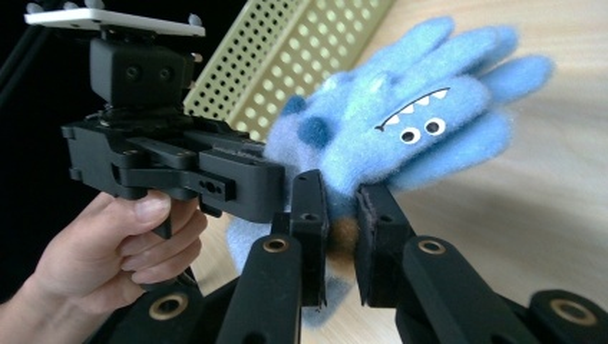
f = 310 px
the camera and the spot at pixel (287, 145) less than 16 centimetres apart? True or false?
true
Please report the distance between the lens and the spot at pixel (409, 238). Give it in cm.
~7.0 centimetres
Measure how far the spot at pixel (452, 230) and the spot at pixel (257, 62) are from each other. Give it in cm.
~38.2 centimetres
